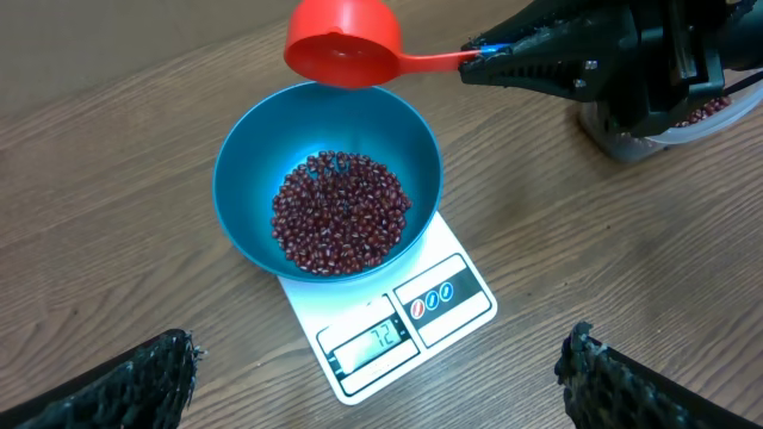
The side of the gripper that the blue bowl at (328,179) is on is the left.
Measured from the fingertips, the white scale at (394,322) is 0.231m away.
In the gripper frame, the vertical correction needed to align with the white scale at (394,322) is 0.148m down.
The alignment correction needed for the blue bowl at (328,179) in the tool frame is 0.048m left and 0.051m down.
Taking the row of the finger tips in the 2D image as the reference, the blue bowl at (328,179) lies above it.
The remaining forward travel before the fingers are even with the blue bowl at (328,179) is 0.252m.
